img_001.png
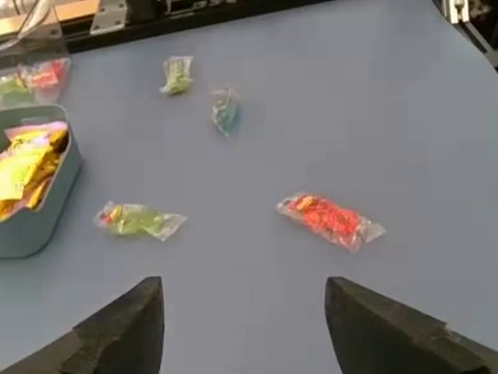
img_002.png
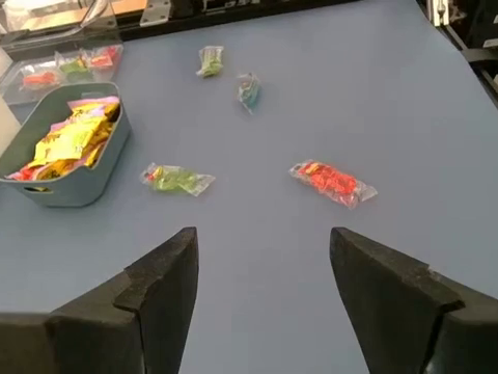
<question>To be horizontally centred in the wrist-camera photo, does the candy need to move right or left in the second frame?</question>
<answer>Left</answer>
